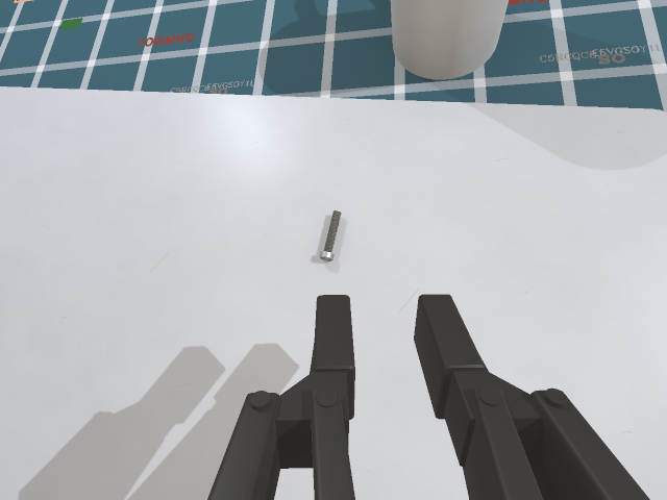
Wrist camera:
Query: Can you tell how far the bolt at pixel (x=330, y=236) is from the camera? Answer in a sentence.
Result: Its depth is about 21.8 cm.
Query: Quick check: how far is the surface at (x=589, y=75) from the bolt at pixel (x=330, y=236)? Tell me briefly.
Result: roughly 17.9 cm
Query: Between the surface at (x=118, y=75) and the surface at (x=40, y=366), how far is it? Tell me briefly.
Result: About 21.6 cm apart.
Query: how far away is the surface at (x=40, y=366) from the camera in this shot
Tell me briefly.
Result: 23.3 cm.
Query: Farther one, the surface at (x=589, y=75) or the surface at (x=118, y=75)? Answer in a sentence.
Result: The surface at (x=118, y=75) is deeper.
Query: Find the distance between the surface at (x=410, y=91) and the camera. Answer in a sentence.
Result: That's 24.7 cm.
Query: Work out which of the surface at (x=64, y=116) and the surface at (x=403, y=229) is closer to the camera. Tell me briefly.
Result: the surface at (x=403, y=229)
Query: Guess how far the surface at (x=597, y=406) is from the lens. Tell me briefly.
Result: Looks like 17.5 cm.
